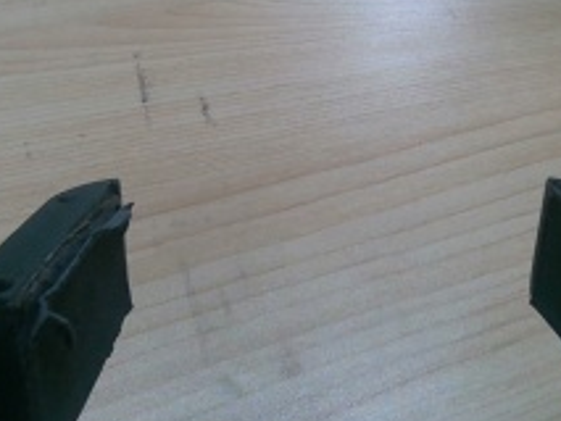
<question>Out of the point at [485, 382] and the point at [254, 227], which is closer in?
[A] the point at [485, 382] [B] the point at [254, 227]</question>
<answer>[A] the point at [485, 382]</answer>
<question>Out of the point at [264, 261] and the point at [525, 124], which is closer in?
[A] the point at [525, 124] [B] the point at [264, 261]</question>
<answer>[B] the point at [264, 261]</answer>
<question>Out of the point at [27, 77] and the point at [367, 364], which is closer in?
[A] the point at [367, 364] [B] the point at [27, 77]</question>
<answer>[A] the point at [367, 364]</answer>
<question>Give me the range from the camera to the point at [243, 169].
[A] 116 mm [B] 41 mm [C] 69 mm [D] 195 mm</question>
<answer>[D] 195 mm</answer>
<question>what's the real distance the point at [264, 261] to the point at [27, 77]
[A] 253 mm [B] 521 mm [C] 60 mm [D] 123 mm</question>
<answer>[D] 123 mm</answer>
